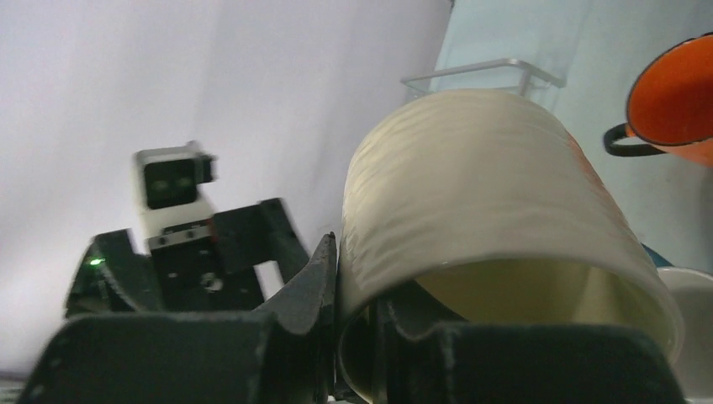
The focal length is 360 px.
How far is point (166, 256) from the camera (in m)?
0.275
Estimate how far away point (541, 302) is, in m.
0.141
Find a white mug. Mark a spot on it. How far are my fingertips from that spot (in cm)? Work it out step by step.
Where the fingertips would meet: at (355, 243), depth ~ 14.9 cm
White mug: at (481, 214), depth ~ 8.9 cm
Forward = object depth - fingertip depth = 8.9 - 14.9 = -6.0 cm
Right of the fingertips ~ 3.2 cm
Down from the fingertips ~ -1.4 cm
Total distance = sqrt(forward**2 + right**2 + down**2) = sqrt((-6.0)**2 + 3.2**2 + (-1.4)**2) = 6.9 cm
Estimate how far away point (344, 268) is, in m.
0.104
